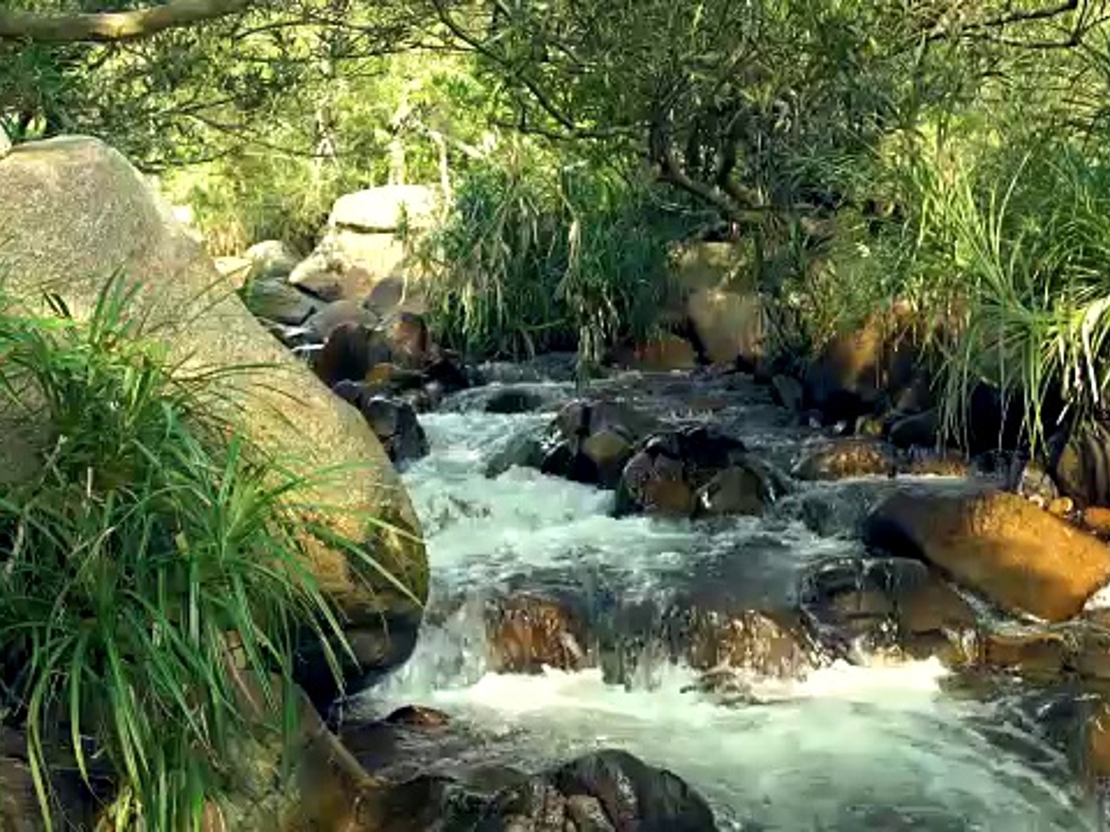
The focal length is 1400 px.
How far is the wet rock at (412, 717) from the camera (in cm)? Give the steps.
Edge pixels: (384, 716), (449, 722)
Actual size ≈ 23.6 cm
Size in the image = sqrt((449 - 384)^2 + (722 - 716)^2) = 65 px
Depth = focal length * actual size / size in the image = 1400 * 23.6 / 65 = 508.3 cm
